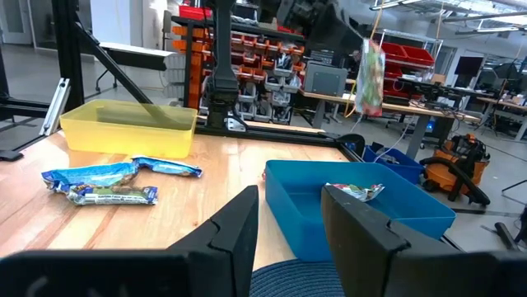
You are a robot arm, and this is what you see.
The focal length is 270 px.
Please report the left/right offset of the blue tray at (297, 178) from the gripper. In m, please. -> right 0.049
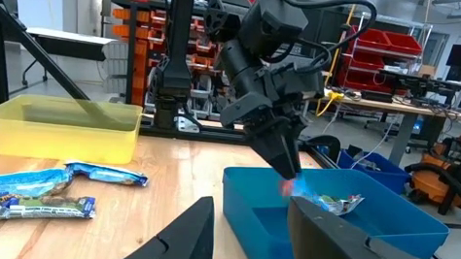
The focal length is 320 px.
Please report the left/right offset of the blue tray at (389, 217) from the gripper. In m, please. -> right 0.242
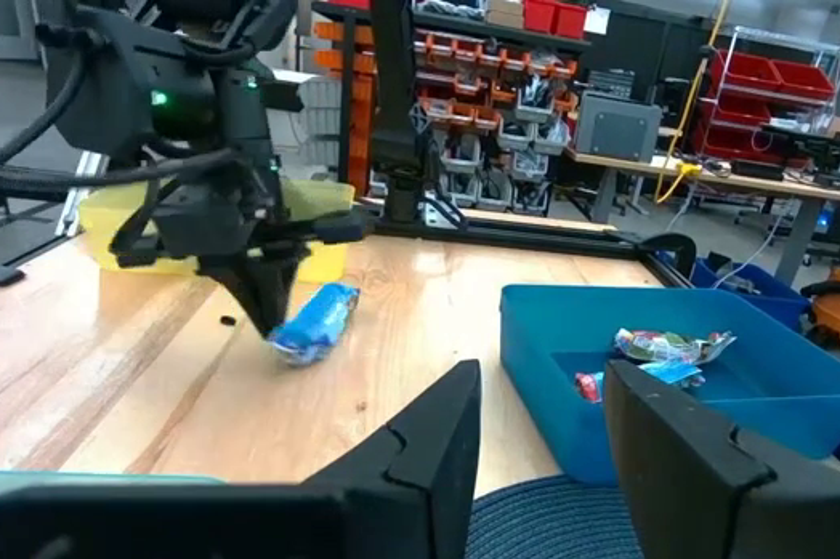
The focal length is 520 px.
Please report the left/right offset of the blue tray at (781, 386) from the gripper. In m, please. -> right 0.246
